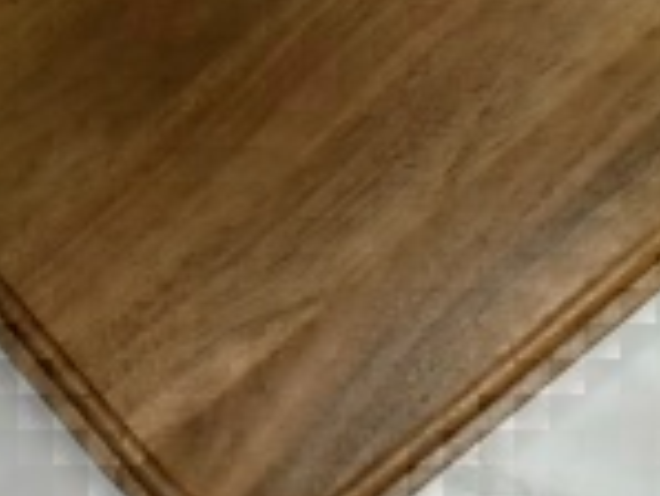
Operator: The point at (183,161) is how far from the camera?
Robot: About 18 inches.
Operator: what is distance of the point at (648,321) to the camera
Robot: About 18 inches.
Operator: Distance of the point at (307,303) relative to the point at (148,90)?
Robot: About 4 inches.
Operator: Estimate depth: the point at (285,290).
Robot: About 18 inches.
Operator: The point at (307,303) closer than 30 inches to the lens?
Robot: Yes.
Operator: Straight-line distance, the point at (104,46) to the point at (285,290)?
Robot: About 4 inches.
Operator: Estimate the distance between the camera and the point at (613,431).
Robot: About 18 inches.
